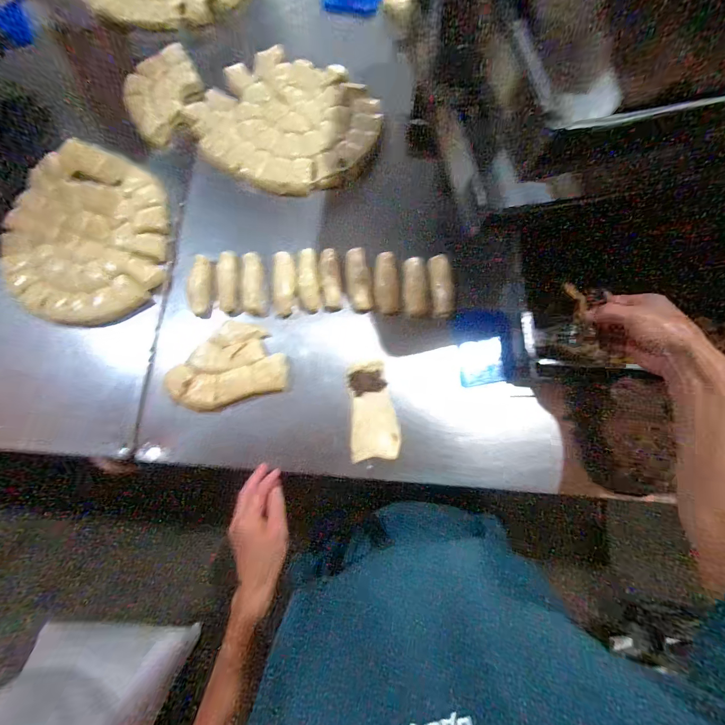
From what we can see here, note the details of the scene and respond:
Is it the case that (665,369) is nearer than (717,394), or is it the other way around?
(717,394)

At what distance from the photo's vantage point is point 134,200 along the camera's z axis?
611mm

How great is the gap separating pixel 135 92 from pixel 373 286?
587mm

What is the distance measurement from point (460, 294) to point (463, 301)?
12 mm

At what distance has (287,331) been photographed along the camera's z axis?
551mm

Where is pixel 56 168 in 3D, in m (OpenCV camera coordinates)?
(-0.546, -0.347, 0.608)

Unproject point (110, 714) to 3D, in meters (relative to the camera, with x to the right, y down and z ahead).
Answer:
(-0.730, 1.020, 0.986)

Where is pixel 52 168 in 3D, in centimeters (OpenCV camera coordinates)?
(-55.1, -34.5, 60.5)

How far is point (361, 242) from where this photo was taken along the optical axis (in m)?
0.574

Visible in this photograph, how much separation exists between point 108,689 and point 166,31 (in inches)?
68.05

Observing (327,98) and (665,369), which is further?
(327,98)

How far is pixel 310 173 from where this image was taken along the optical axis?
0.598 metres

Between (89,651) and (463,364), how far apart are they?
1.366 m

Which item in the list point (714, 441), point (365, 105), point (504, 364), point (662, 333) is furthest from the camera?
point (365, 105)

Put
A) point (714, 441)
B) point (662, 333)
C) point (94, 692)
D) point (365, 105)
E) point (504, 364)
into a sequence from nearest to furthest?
point (714, 441)
point (662, 333)
point (504, 364)
point (365, 105)
point (94, 692)

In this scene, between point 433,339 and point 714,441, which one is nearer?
point 714,441

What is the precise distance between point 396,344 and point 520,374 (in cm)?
19.7

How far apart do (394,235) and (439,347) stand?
204mm

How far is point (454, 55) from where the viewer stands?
457mm

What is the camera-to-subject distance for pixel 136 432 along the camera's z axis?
0.554 meters

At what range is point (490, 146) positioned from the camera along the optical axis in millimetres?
501

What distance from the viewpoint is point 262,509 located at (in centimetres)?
43.9

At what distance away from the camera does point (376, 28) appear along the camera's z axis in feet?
2.413
